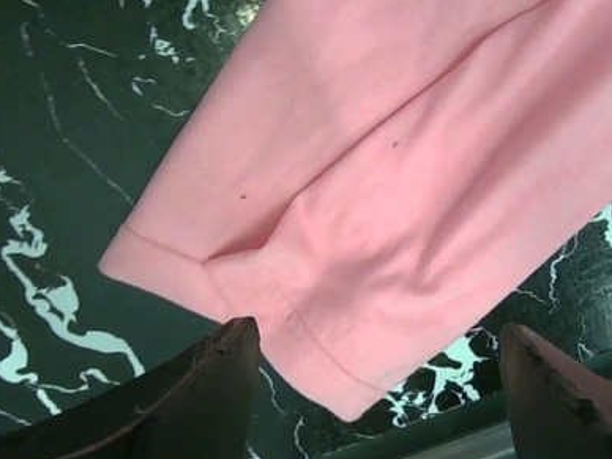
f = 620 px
Camera distance of the spot at pixel column 593, row 108, in m? Reply in plain English. Answer: The depth at the spot at pixel column 593, row 108 is 0.230 m.
Quick sanity check: the spot at pixel column 163, row 425 more than 0.04 m out from the camera? True or false? Answer: True
Check: the spot at pixel column 180, row 199 nearer than 0.1 m to camera? True or false? Answer: False
Relative to the camera, is the spot at pixel column 565, row 257 nearer than the spot at pixel column 425, row 436? True or false? Answer: True
